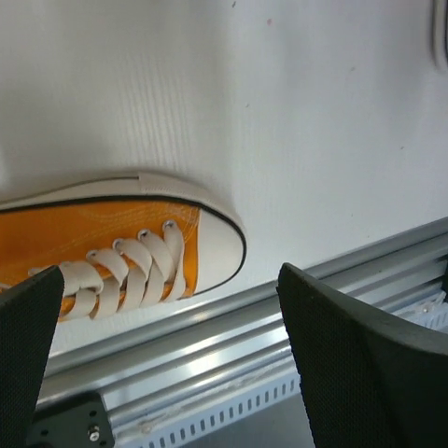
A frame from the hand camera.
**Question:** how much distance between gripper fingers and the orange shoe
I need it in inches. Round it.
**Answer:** ~3 inches.

